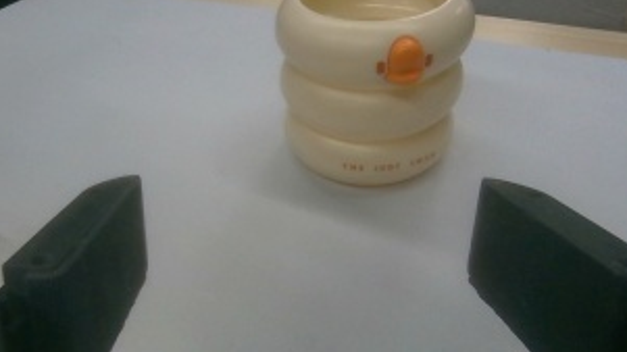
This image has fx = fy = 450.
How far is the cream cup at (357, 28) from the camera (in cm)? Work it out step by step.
Real span ≈ 9.7 cm
Endpoints: (278, 28), (473, 28)
Apparent span = 473 - 278 = 195 px
Distance = focal length · real span / apparent span = 450 · 9.7 / 195 = 22.4 cm
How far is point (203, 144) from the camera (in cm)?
32.0
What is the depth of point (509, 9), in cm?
191.2
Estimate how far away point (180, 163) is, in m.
0.306
